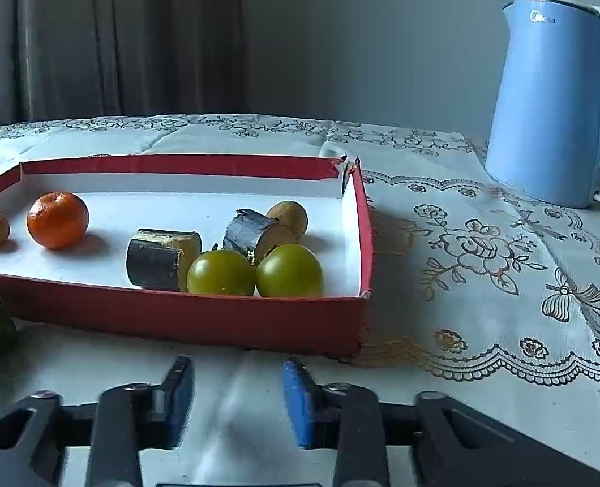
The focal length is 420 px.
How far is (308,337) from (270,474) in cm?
6.7

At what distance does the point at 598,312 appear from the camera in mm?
235

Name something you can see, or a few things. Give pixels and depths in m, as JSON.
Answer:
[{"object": "red tray", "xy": [129, 311], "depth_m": 0.182}, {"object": "embroidered tablecloth", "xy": [526, 285], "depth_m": 0.257}, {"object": "light blue kettle", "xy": [565, 99], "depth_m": 0.365}]

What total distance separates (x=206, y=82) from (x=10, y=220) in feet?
3.483

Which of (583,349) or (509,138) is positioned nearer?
(583,349)

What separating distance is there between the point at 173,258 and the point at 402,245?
0.535 feet

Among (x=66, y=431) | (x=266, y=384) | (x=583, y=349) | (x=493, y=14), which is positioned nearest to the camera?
(x=66, y=431)

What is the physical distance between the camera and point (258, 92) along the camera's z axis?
1.311m

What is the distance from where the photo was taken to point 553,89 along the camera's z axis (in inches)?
14.59

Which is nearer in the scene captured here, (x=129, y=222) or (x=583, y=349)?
(x=583, y=349)

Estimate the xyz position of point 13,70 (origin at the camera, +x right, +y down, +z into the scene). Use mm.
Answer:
(-598, -388, 704)

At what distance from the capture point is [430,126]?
1.097 m

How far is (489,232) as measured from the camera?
32.5 cm

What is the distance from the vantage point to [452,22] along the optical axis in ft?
3.131

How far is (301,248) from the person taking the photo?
0.705ft

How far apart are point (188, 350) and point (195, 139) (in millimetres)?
374

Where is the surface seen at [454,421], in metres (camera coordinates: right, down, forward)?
(0.035, 0.037, 0.082)

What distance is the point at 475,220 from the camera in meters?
0.346
